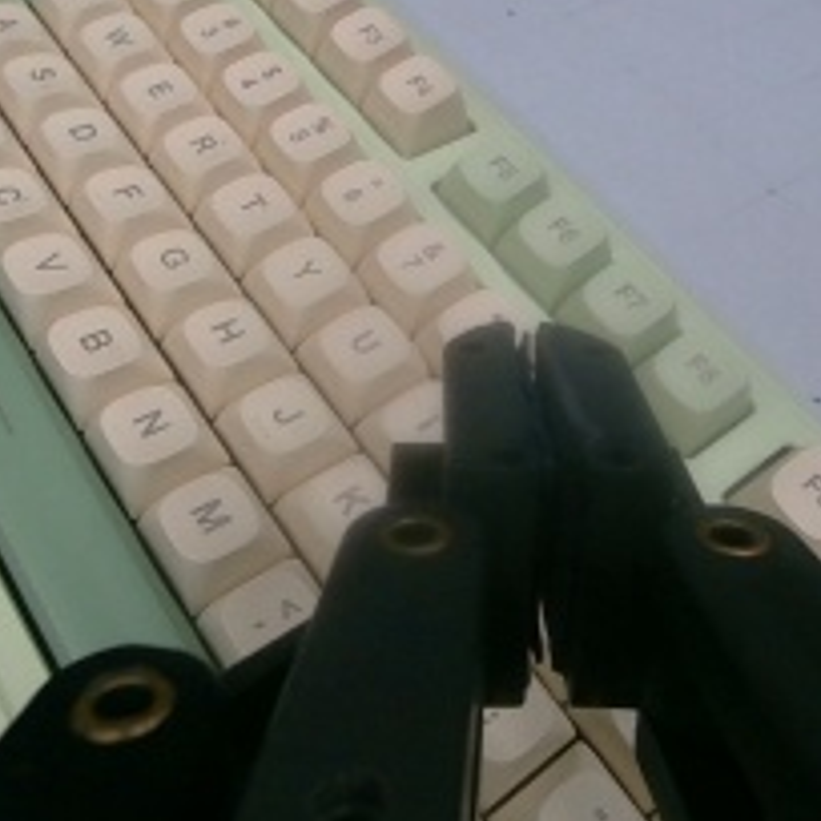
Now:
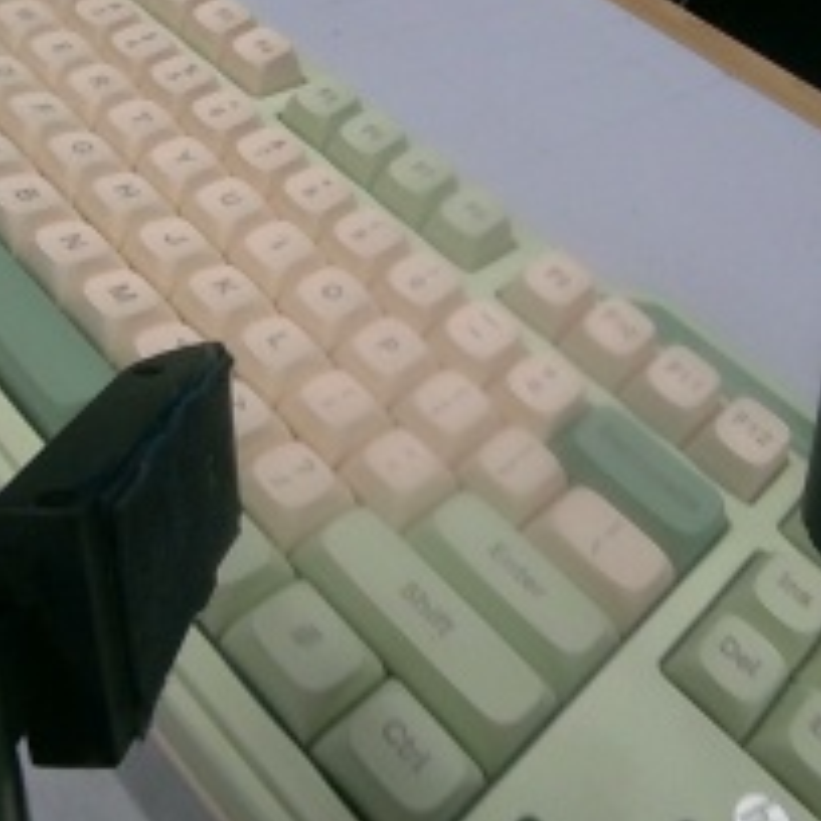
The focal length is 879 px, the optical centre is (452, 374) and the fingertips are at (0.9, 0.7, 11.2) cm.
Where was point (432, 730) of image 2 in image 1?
out of view
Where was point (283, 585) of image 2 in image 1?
out of view
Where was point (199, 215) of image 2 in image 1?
[322, 370]
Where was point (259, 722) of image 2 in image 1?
out of view
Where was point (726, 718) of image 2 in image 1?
out of view
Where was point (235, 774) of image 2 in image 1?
out of view
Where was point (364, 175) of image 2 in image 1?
[547, 292]
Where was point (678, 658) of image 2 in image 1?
out of view
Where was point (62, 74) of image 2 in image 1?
[157, 135]
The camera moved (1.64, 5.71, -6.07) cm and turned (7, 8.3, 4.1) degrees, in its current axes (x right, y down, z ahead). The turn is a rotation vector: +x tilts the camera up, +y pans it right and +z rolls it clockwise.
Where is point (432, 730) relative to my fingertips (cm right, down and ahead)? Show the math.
Match in image 1: out of view, so can't triangulate
Estimated depth: about 13.7 cm
Right of the camera = (x - centre x) * depth / focal length = (432 - 452) * 13.7 / 879 = -0.3 cm
Down from the camera = (y - centre y) * depth / focal length = (730 - 374) * 13.7 / 879 = 5.5 cm
From the fingertips = (right, down, depth) - fingertips = (-0.3, 5.5, 13.7) - (0.9, 0.7, 11.2) = (-1.2, 4.8, 2.5) cm
Is that point where the fingertips would close? no
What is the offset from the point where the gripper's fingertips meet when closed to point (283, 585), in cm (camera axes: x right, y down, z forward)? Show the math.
Match in image 1: out of view, so can't triangulate
Estimated depth: about 15.1 cm
Right of the camera = (x - centre x) * depth / focal length = (283 - 452) * 15.1 / 879 = -2.9 cm
Down from the camera = (y - centre y) * depth / focal length = (585 - 374) * 15.1 / 879 = 3.6 cm
From the fingertips = (right, down, depth) - fingertips = (-2.9, 3.6, 15.1) - (0.9, 0.7, 11.2) = (-3.8, 2.9, 3.9) cm
Is that point where the fingertips would close? no
